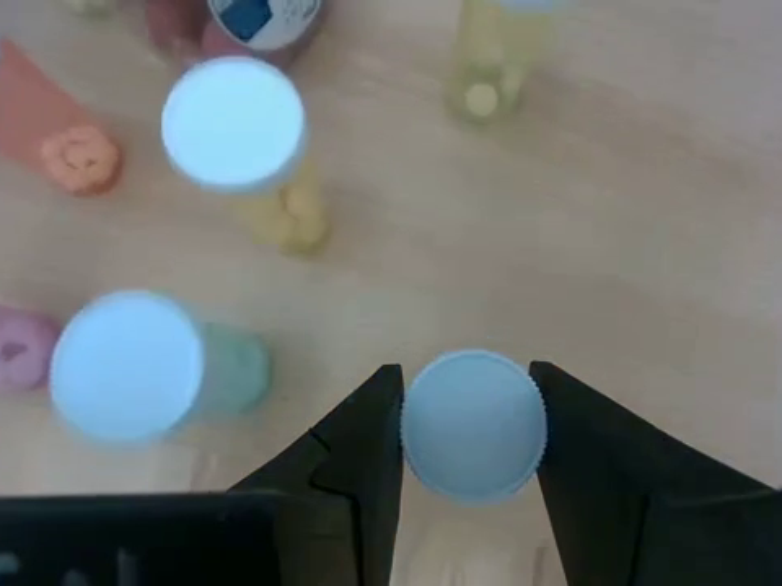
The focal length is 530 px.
Q: I need to know which is nearer the camera, the bottle seen at [504, 33] or the white cap seen at [233, 111].
A: white cap
Q: width of the white cap seen at [233, 111], in cm?
A: 2.5
